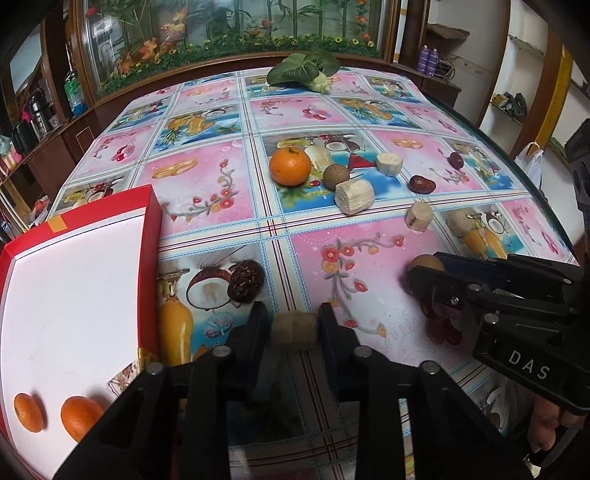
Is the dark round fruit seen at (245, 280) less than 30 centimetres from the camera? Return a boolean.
true
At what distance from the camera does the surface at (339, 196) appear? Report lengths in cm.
16.8 centimetres
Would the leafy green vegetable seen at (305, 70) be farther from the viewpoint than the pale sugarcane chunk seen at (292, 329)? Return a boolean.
true
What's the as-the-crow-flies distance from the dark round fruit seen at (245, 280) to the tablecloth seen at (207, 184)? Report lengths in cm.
11.6 centimetres
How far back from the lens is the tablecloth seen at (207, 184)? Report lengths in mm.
193 millimetres
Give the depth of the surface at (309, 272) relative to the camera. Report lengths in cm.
14.4 centimetres
